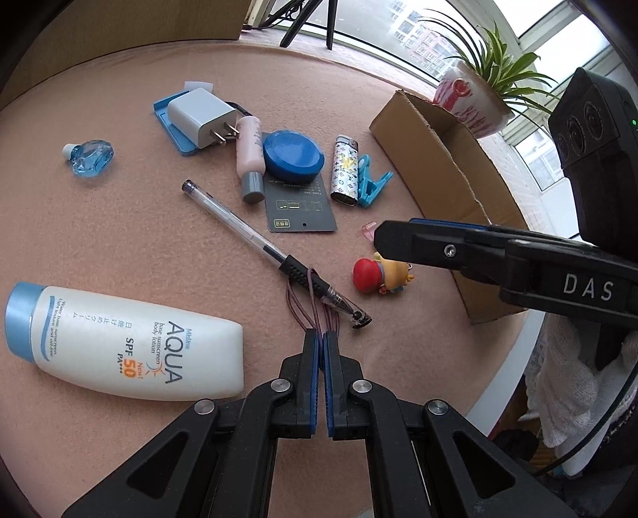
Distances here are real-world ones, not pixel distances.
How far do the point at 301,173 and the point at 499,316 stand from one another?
0.213m

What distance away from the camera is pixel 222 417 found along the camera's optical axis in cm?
6.4

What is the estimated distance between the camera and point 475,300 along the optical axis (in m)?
0.203

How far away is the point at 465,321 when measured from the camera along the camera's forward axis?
0.209 meters

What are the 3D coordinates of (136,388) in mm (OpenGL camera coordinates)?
(-78, -50, -73)

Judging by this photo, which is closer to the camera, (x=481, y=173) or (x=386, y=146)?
(x=386, y=146)

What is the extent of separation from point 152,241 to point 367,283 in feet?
0.450

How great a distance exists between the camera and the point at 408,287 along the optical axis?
0.188m

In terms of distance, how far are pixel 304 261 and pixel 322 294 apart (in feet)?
0.089

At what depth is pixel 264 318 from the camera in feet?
0.436

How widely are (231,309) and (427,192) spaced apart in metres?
0.203

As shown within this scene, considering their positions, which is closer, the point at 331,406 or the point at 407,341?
the point at 331,406

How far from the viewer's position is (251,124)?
0.151m

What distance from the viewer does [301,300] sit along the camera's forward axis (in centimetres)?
14.7

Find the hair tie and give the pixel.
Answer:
(314,307)

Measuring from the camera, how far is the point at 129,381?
0.235 feet

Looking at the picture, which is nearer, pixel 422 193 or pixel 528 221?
pixel 422 193

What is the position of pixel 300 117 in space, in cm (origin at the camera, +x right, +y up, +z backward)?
(-2.0, 15.3, -21.0)
